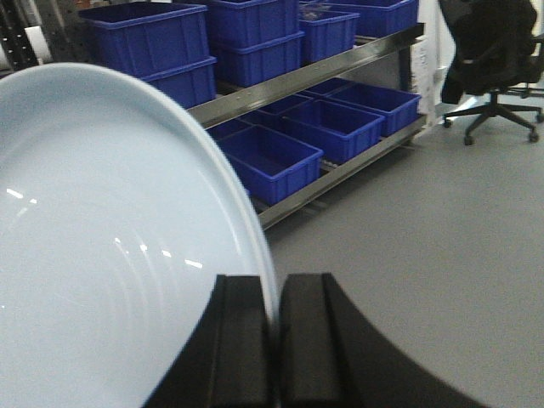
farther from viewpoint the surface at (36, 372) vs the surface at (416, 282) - The surface at (416, 282).
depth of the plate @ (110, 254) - 170 mm.
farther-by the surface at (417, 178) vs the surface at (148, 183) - 2210 mm.
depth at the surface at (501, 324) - 1381 mm.
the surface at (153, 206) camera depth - 172 mm.
